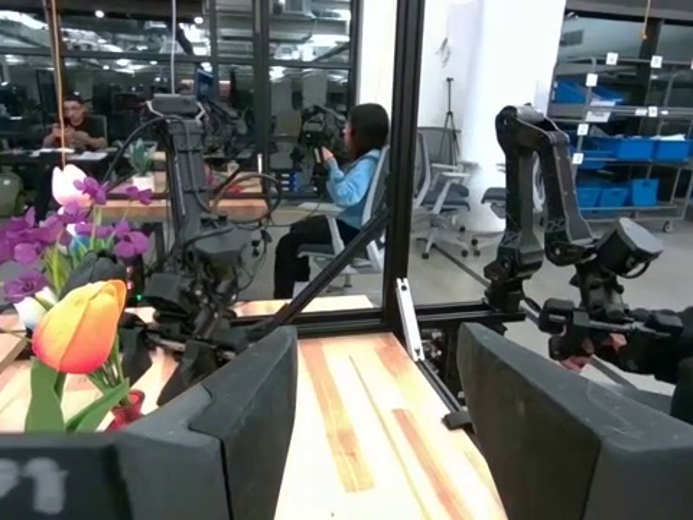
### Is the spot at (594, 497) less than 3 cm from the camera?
No.

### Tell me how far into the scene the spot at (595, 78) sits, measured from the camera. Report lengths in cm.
The spot at (595, 78) sits about 449.7 cm away.

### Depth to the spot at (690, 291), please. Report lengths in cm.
I'd say 332.3 cm.

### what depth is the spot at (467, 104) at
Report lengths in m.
It's 4.297 m away.

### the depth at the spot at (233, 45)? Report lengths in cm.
Maybe 409.9 cm.

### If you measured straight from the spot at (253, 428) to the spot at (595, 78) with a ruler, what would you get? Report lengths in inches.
I'd say 210.1 in.

